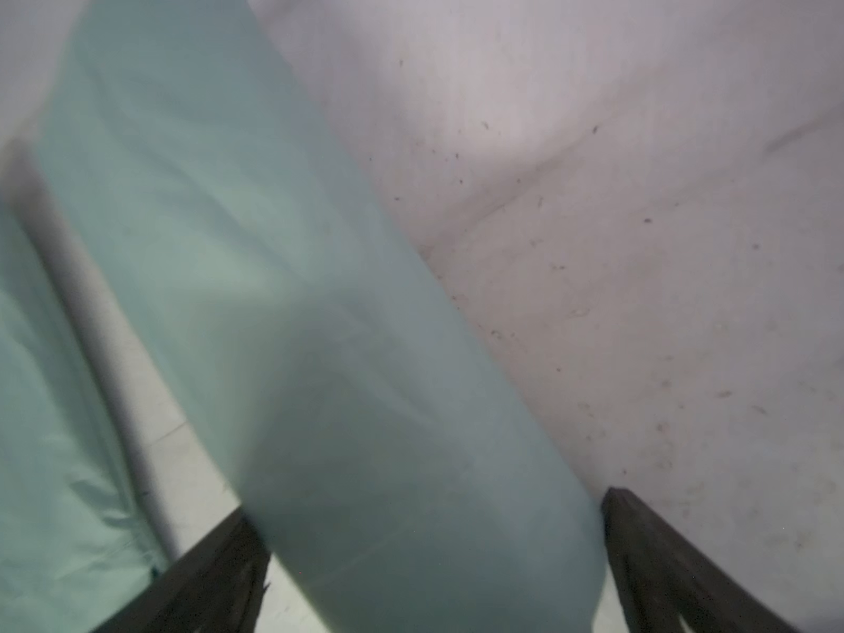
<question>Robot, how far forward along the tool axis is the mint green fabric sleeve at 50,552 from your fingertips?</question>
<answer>13 mm.</answer>
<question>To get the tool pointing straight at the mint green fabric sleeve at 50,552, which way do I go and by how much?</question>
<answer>Left 137 mm, down 39 mm.</answer>
